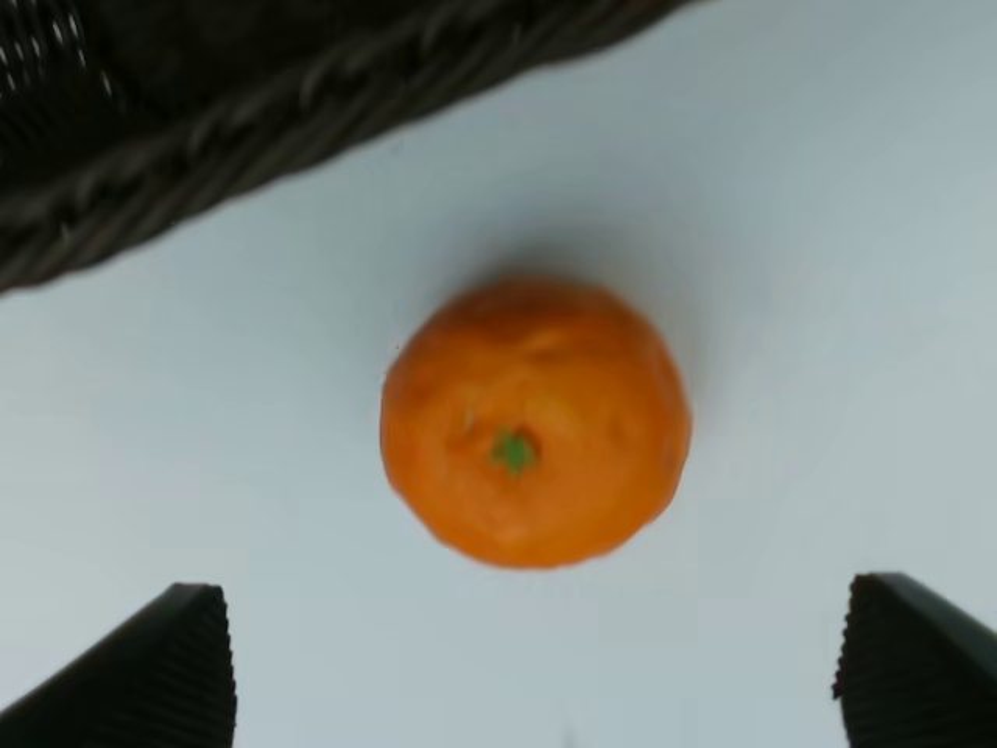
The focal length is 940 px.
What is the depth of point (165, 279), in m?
0.263
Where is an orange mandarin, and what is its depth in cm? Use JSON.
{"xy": [533, 421], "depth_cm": 20.3}
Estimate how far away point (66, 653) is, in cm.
30.0
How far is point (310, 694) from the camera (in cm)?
29.0
